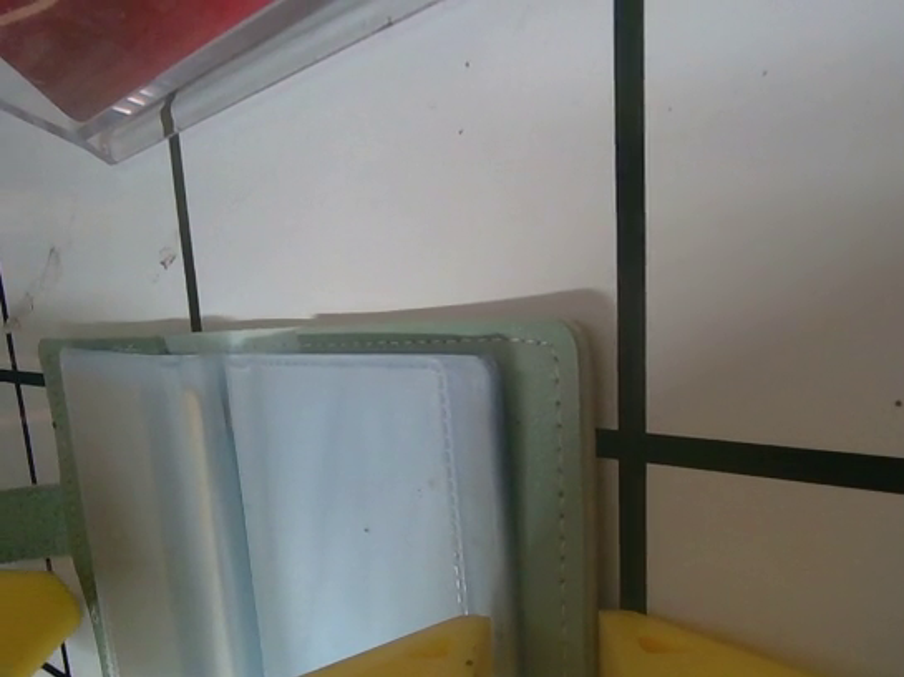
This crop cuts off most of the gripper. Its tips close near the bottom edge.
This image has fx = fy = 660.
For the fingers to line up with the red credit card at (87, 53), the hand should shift 7.8 cm left.
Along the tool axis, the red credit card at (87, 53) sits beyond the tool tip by 5.8 cm.
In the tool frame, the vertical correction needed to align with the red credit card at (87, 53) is 7.7 cm up.
